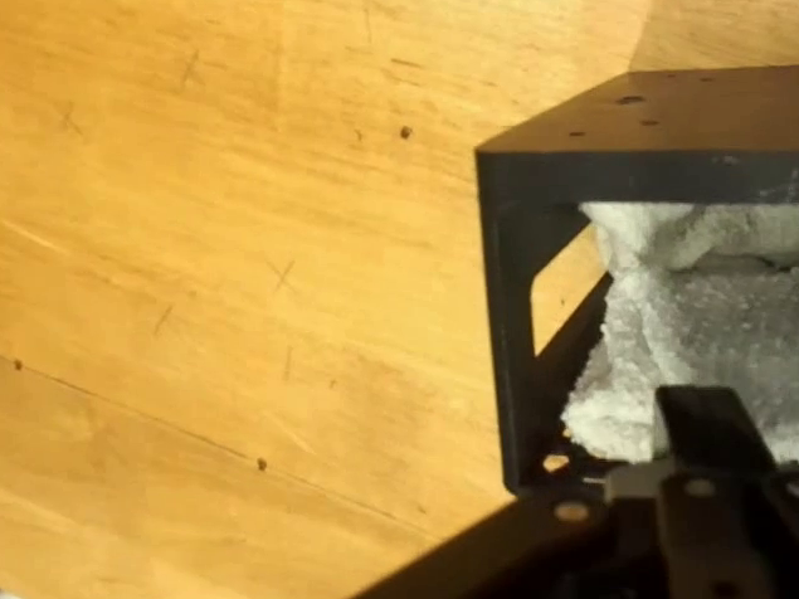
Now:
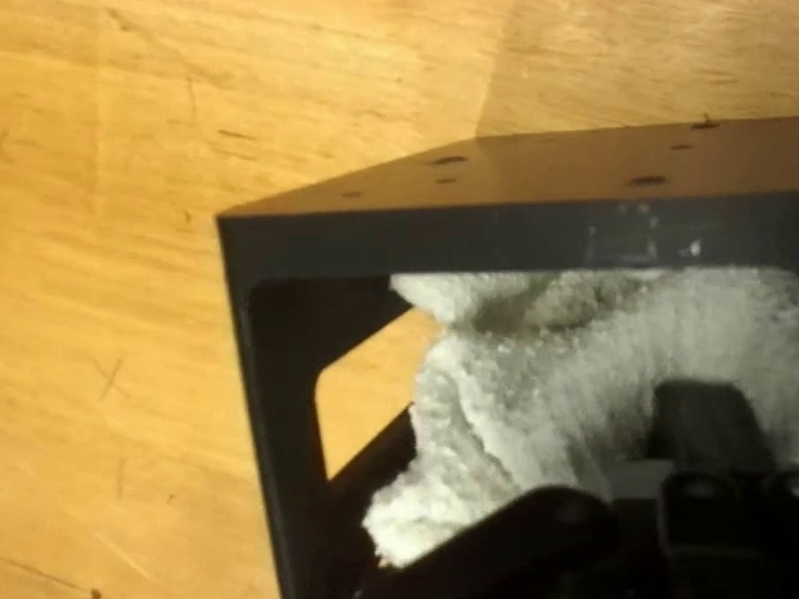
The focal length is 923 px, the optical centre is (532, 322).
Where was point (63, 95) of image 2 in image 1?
[250, 22]
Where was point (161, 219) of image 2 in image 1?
[335, 137]
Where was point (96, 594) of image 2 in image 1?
[261, 463]
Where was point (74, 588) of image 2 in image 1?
[243, 457]
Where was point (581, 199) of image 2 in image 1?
[786, 151]
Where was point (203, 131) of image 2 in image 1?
[377, 59]
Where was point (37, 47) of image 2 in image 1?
out of view
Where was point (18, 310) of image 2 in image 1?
[202, 214]
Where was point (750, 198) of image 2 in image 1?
out of view
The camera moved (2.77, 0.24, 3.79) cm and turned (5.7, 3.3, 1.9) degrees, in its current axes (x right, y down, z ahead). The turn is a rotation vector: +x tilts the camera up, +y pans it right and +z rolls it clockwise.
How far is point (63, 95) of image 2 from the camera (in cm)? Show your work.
In image 1: (250, 22)
Lens distortion: small
Corrected for the turn = (250, 22) rotated by (-5.7, -3.3, -1.9) degrees = (191, 126)
Shift in x = 191 − 63 = 128 px
Pixels from centre = 191 − 532 = -341 px
Depth = (focal length × move right − pixels from centre × move ahead) / shift = (923 × 2.77 − (-341) × 3.79) / 128 = (2556.71 − (-1292.39)) / 128 = 3849.1 / 128 = 30.1 cm
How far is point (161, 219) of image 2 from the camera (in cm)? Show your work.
In image 1: (335, 137)
Lens distortion: small
Corrected for the turn = (335, 137) rotated by (-5.7, -3.3, -1.9) degrees = (277, 236)
Shift in x = 277 − 161 = 116 px
Pixels from centre = 277 − 532 = -255 px
Depth = (focal length × move right − pixels from centre × move ahead) / shift = (923 × 2.77 − (-255) × 3.79) / 116 = (2556.71 − (-966.45)) / 116 = 3523.16 / 116 = 30.4 cm
